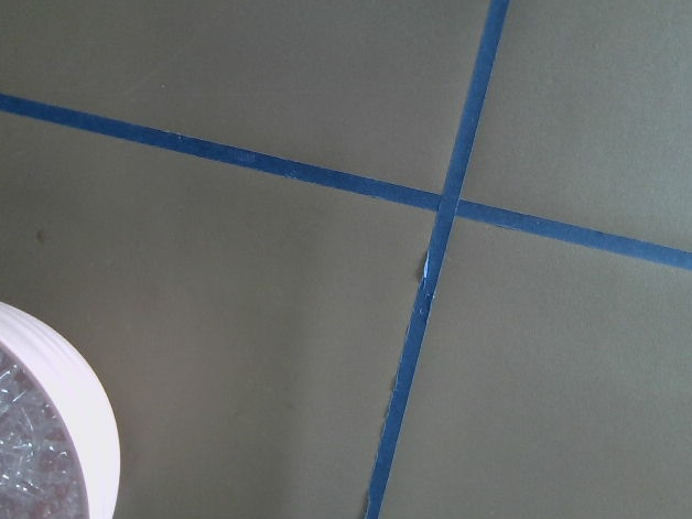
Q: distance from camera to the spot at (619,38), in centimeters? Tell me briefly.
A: The distance between the lens and the spot at (619,38) is 28.9 centimeters.
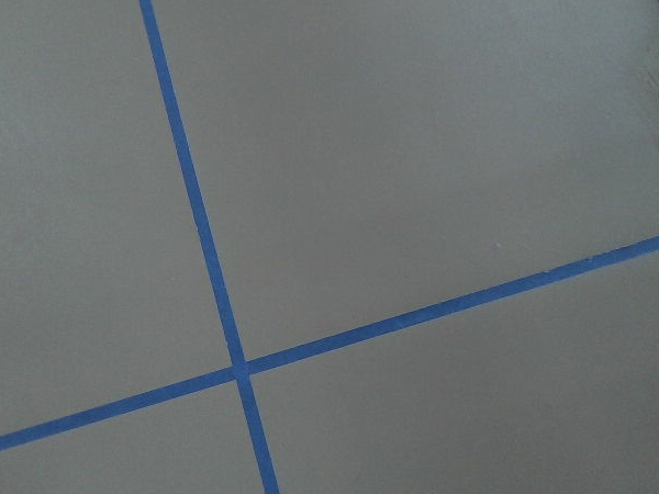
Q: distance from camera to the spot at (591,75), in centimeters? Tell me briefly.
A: The distance between the lens and the spot at (591,75) is 40.1 centimeters.
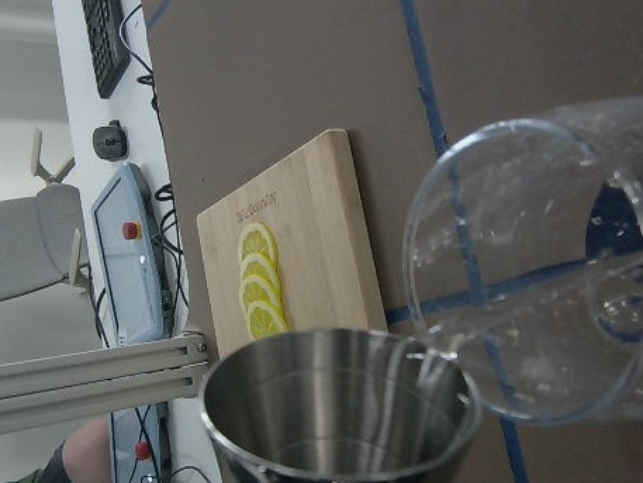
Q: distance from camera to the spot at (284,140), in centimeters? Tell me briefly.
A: The distance between the lens and the spot at (284,140) is 55.6 centimeters.
